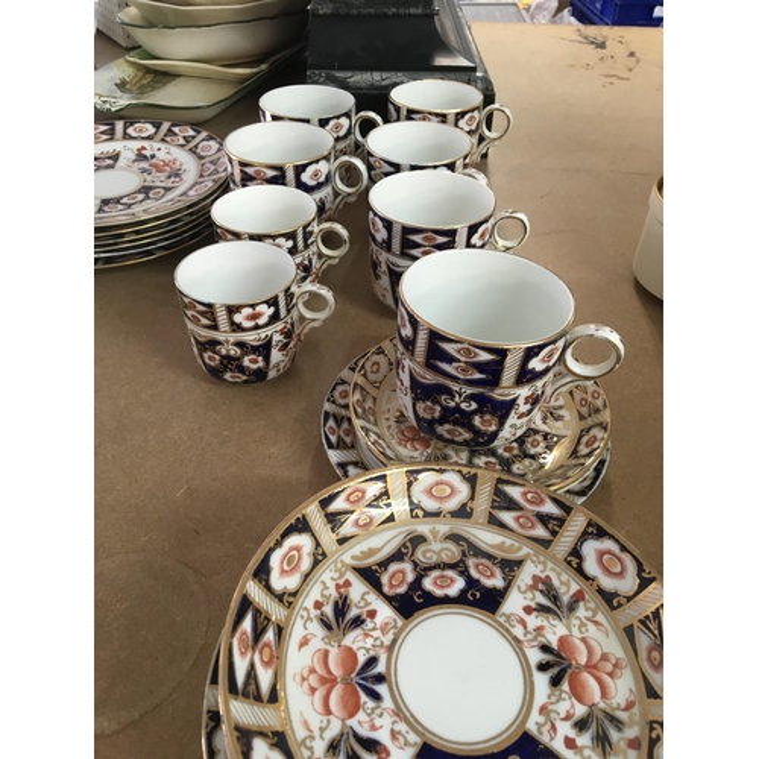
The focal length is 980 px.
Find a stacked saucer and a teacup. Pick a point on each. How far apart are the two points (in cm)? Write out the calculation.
Stacked saucer: at (398, 440), depth ≈ 54.2 cm
Teacup: at (488, 343), depth ≈ 48.5 cm
Gap in the image plane ≈ 6.7 cm
Depth gap = 54.2 - 48.5 = 5.7 cm
Total distance = √(gap in the image plane² + depth gap²) = √(6.7² + 5.7²) = 8.8 cm
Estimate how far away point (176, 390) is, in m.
0.602
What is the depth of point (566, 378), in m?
0.528
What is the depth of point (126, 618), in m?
0.487
